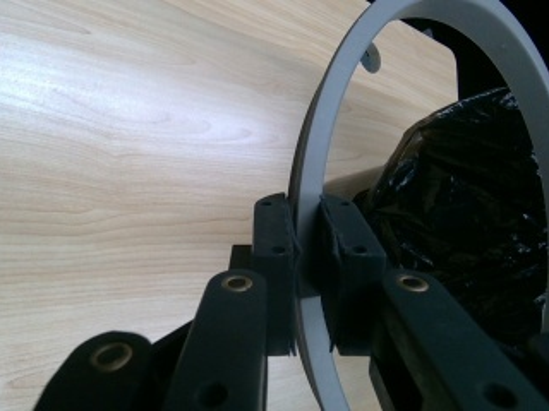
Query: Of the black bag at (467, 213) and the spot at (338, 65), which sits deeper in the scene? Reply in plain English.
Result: Measured from the camera, the farther of the black bag at (467, 213) and the spot at (338, 65) is the black bag at (467, 213).
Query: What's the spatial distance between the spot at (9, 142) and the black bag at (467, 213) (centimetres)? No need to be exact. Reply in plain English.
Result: The real-world distance between the spot at (9, 142) and the black bag at (467, 213) is approximately 34 centimetres.
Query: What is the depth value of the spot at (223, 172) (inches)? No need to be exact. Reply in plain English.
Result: The camera sees the spot at (223, 172) at a depth of 15 inches.
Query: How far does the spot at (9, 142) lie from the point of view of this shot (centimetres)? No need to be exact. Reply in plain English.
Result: In this image, the depth of the spot at (9, 142) is roughly 28 centimetres.
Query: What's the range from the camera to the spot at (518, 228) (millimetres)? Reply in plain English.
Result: The spot at (518, 228) lies at roughly 238 millimetres from the camera.
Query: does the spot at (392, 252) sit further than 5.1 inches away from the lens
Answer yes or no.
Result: yes
